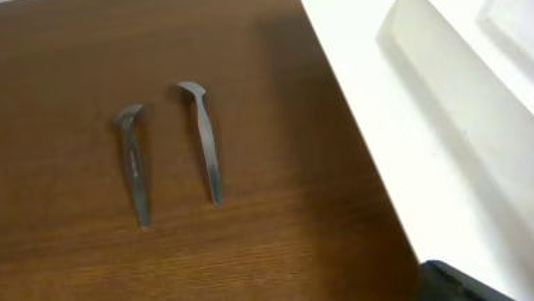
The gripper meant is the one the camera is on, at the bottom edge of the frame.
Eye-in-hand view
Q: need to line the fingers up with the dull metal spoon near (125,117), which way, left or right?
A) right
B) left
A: B
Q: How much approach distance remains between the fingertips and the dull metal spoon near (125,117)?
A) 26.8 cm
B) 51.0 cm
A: A
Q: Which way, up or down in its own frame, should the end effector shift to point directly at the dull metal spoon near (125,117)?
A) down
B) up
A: A
